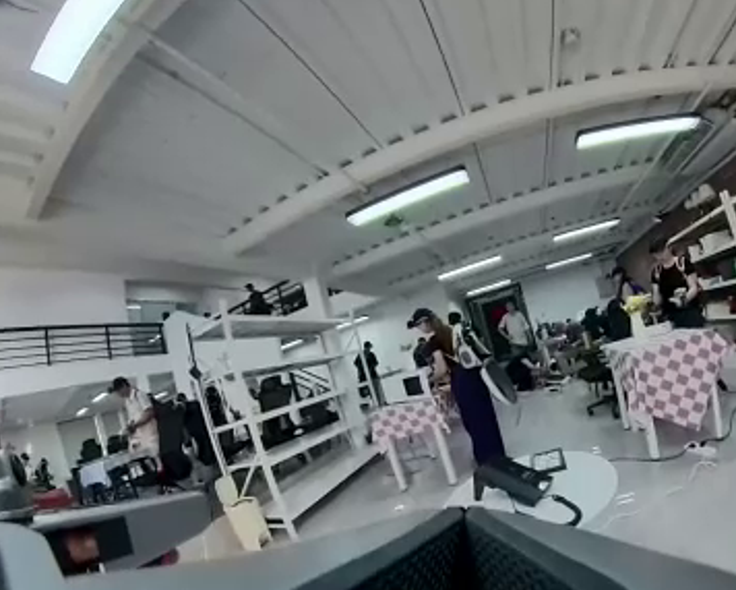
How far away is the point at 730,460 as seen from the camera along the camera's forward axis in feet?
2.647

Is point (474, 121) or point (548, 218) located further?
point (548, 218)

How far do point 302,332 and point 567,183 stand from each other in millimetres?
4017

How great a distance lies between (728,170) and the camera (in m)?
2.196

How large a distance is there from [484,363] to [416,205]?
2.277 m

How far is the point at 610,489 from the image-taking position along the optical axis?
0.465m

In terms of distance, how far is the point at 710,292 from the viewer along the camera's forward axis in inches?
105.74

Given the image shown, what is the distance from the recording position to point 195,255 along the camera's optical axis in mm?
3195

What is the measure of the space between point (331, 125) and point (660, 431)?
3476 millimetres

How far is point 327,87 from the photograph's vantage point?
2.017 meters

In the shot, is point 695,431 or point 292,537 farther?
point 292,537

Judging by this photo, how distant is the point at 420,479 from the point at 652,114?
433.9 cm

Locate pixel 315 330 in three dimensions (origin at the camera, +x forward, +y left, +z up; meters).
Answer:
(4.138, 0.683, -0.438)

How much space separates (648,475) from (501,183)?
11.466 feet

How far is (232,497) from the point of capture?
2.334 metres

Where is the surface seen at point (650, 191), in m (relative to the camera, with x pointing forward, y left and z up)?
(3.596, -4.182, 1.895)

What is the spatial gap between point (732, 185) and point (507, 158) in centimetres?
297.0

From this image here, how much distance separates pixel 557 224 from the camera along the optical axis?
4.743 m

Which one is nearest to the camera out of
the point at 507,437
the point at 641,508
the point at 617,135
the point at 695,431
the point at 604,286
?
the point at 641,508

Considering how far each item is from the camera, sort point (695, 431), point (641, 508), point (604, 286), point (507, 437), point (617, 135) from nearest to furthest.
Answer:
point (641, 508), point (695, 431), point (617, 135), point (507, 437), point (604, 286)

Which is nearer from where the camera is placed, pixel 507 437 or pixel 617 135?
pixel 617 135

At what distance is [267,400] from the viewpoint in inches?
137.37

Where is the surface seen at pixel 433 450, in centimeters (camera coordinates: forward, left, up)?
(309.0, -64.8, -168.8)
